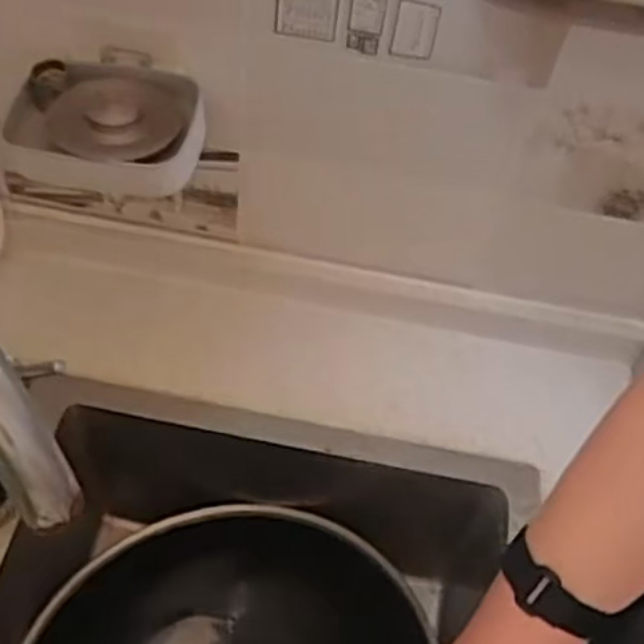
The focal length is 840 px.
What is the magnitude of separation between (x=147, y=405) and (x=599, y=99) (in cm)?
39.8

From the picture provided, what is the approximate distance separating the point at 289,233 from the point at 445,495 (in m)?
0.24

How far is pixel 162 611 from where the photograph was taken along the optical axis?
71.3 centimetres

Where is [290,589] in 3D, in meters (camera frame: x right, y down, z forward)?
(-0.028, 0.233, 0.743)

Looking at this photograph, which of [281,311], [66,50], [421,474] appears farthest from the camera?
[281,311]

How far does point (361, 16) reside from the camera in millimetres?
512

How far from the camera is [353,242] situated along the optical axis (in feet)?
2.24

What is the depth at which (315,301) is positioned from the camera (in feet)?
2.36

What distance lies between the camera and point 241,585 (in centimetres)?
73.6

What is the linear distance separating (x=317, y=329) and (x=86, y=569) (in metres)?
0.28

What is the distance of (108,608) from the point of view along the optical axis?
0.70 meters

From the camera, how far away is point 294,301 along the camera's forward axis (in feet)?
2.36

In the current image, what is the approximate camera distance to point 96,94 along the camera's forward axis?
0.53 meters

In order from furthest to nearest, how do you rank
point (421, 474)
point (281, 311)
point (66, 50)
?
point (281, 311) → point (421, 474) → point (66, 50)

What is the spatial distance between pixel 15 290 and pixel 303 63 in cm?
34.2

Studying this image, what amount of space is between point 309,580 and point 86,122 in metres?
0.44

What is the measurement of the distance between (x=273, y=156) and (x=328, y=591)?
1.257 ft

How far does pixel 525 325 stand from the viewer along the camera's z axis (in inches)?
28.09

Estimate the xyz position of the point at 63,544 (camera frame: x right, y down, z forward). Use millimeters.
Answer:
(-235, 202, 769)

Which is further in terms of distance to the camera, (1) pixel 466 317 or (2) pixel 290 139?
(1) pixel 466 317

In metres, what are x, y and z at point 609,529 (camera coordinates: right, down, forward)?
(0.152, 0.109, 0.450)

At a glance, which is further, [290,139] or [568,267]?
[568,267]

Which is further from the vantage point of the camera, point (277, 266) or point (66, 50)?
point (277, 266)
